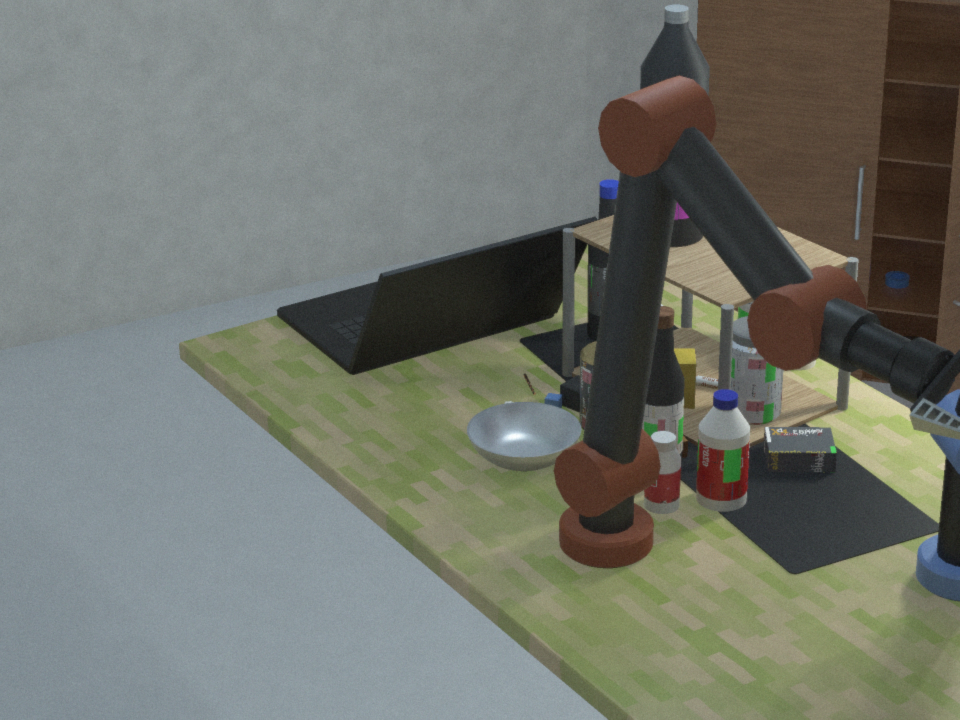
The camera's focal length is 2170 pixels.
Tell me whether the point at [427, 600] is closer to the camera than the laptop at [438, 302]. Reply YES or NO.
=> NO
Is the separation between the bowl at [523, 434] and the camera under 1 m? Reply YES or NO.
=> NO
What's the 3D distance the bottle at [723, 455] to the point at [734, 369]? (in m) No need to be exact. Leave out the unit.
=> 0.2
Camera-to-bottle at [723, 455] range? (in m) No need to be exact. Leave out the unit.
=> 2.6
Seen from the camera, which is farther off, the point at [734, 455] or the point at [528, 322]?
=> point at [528, 322]
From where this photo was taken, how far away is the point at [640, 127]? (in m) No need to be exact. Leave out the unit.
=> 2.3
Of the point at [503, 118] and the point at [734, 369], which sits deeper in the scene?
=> point at [503, 118]
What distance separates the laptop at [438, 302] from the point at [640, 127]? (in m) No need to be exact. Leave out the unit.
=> 0.7
